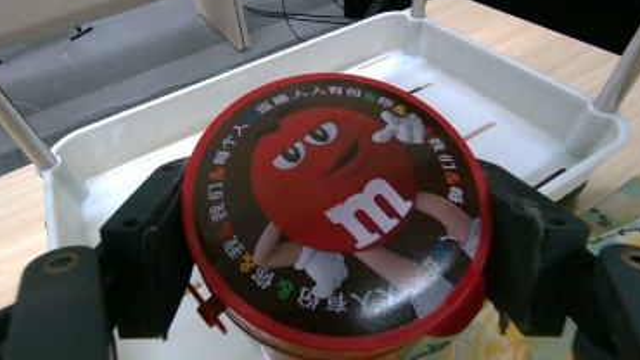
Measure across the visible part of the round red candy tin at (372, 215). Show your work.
Actual size ≈ 6.1 cm
Edge pixels: (184, 215), (488, 215)
Apparent size = 488 - 184 = 304 px
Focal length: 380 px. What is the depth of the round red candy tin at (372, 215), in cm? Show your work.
Distance = focal length * actual size / apparent size = 380 * 6.1 / 304 = 7.6 cm
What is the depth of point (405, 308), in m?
0.065
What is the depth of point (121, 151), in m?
0.280
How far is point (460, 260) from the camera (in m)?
0.070
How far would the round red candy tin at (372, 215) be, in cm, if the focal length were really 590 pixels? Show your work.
Distance = focal length * actual size / apparent size = 590 * 6.1 / 304 = 11.8 cm
